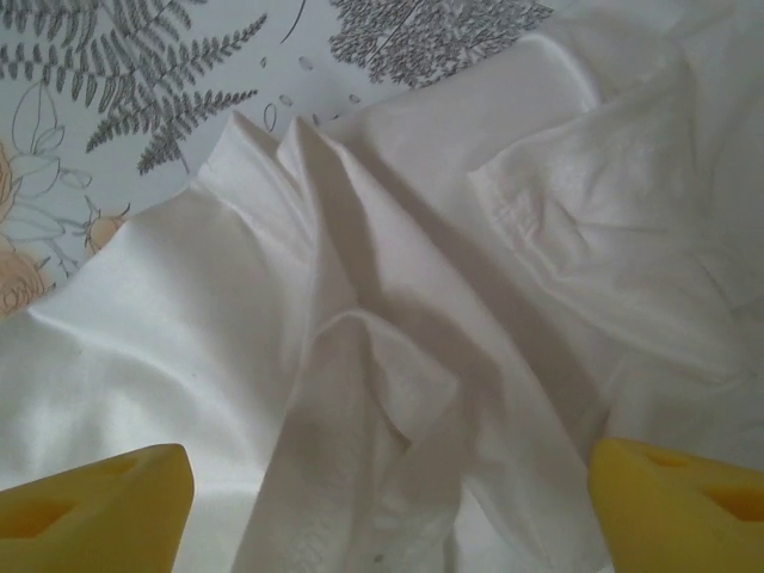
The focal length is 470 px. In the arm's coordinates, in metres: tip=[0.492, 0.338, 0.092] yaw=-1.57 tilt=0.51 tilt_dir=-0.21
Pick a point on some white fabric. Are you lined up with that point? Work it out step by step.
White fabric: pixel (388, 321)
Where the gripper would land: (379, 434)
Error right in the image: about 0.004 m
Error up in the image: about 0.028 m
Image right, in the arm's axes = (cos(yaw), sin(yaw)) = (cos(-1.57), sin(-1.57)) = (0.001, -1.000)
Image up, in the arm's axes = (-sin(yaw), cos(yaw)) = (1.000, 0.001)
Move = error right * image right + error up * image up = 0.004 * (0.001, -1.000) + 0.028 * (1.000, 0.001) = (0.028, -0.004) m
Target = tip + move = (0.492, 0.338) + (0.028, -0.004) = (0.520, 0.334) m
Distance to move = sqrt(0.028^2 + (-0.004)^2) = 0.028 m
Lined up (within 0.02 m)? 0.028 >= 0.02, so no
